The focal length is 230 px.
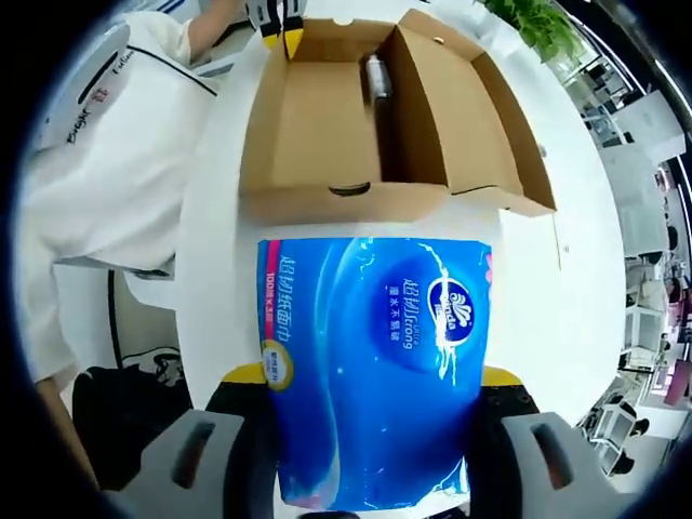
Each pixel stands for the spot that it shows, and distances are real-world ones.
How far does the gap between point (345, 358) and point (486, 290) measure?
2.09 inches

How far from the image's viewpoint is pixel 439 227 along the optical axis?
0.255m

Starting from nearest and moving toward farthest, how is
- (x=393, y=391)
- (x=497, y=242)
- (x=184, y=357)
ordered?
1. (x=393, y=391)
2. (x=184, y=357)
3. (x=497, y=242)

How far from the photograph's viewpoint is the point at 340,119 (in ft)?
0.806

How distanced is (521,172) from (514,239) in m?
0.099

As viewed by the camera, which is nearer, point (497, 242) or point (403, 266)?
point (403, 266)

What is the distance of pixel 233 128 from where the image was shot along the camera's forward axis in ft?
0.729

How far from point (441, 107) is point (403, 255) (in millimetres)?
192

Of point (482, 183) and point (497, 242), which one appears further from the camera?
point (497, 242)

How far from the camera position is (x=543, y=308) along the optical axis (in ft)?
0.915

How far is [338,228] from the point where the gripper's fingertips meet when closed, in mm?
145

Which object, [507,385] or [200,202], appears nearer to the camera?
[507,385]

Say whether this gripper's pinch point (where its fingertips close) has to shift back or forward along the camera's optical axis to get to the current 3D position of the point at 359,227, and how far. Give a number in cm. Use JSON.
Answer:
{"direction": "forward", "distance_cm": 11.0}

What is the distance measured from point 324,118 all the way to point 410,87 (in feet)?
0.370

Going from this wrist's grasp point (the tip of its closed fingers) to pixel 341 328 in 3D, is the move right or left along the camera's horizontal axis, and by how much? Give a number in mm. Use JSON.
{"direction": "left", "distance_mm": 18}

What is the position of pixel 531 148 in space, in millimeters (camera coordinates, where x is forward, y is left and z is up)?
(206, -212, 147)

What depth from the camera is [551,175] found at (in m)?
0.325

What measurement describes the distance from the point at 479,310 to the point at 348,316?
0.145ft

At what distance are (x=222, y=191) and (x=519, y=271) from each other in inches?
15.76

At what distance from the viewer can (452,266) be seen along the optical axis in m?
0.072

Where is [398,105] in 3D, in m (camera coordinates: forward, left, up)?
(0.228, -0.041, 0.193)

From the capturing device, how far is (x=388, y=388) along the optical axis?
0.204 feet

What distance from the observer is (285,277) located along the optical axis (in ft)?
0.233

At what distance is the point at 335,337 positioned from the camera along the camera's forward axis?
66 mm

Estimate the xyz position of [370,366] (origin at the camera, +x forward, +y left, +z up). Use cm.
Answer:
(6.4, -0.2, -3.1)

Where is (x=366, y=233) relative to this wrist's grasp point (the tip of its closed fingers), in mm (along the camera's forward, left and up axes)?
(110, 10, 88)

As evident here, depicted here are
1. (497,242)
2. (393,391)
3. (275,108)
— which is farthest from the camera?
(497,242)
